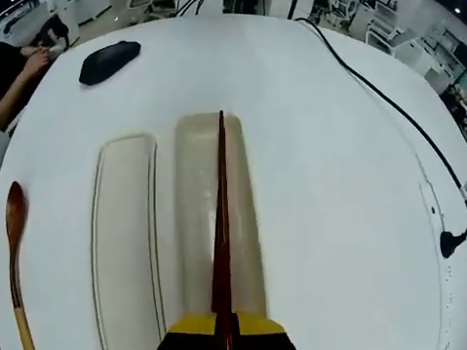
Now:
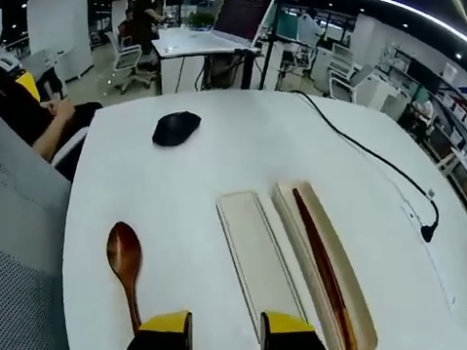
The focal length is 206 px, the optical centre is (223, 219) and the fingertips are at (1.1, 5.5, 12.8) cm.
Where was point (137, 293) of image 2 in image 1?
[21, 255]
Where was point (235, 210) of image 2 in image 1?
[117, 158]
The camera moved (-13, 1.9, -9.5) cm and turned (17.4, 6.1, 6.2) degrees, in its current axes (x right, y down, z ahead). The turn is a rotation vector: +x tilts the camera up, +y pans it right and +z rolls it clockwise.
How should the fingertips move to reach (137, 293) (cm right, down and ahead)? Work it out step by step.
Match in image 1: (21, 255)
Lens distortion: too large to triangulate
Depth by eye ≈ 18.6 cm
Right of the camera ≈ -8.7 cm
Down from the camera ≈ 7.4 cm
Offset = (right, down, depth) − fingertips = (-8.7, 7.4, 18.6) − (1.1, 5.5, 12.8) = (-9.8, 1.9, 5.8) cm
Between the fingers? no
